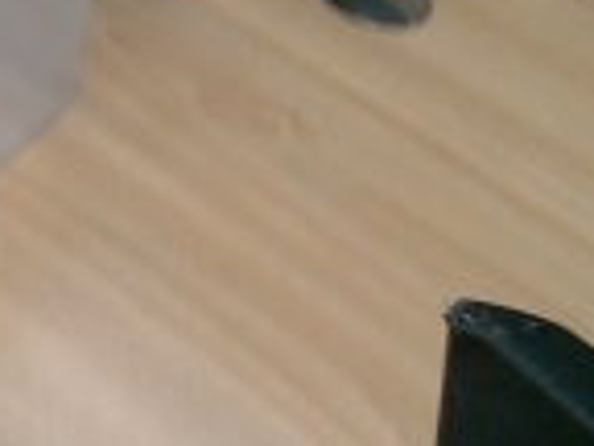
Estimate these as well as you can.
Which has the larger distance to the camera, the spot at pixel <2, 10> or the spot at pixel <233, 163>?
The spot at pixel <233, 163>.
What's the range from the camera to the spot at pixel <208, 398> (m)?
0.219 m.
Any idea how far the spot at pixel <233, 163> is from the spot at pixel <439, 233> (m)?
0.065 m.
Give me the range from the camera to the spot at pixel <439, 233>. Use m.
0.284 m.
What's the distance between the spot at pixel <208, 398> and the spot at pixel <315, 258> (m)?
0.059 m.
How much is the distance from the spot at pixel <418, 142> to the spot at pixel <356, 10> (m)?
0.076 m.
